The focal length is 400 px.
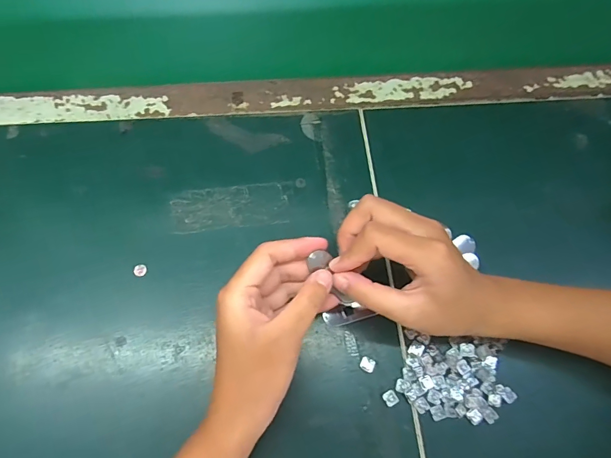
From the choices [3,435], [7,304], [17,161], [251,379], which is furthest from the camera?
[17,161]

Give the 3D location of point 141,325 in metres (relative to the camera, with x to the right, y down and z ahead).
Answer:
(-0.135, 0.079, 0.314)

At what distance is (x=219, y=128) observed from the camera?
38.7 centimetres

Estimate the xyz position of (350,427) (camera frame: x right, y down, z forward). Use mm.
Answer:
(33, 150, 306)

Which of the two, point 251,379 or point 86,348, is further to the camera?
point 86,348

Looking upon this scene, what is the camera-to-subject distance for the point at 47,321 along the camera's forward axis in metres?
0.309

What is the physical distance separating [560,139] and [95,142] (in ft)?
1.509

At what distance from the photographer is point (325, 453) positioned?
29.7 cm

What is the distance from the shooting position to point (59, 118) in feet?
1.234

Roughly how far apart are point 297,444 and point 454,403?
4.95 inches

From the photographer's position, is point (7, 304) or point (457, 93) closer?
point (7, 304)

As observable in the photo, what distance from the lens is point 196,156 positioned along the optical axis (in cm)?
37.4

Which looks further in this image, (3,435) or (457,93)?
(457,93)

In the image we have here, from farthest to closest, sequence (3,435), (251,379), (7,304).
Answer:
(7,304) → (3,435) → (251,379)

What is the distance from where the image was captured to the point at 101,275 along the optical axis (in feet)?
1.069

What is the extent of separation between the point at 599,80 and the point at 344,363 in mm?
405

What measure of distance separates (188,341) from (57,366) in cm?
10.5

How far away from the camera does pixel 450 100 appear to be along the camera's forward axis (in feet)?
1.410

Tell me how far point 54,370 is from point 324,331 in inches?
8.60

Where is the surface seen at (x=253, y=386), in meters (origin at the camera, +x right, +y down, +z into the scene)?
(-0.032, 0.096, 0.240)

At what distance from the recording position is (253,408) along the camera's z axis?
240 mm

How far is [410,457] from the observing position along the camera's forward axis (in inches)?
11.98

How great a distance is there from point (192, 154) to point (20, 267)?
0.182m
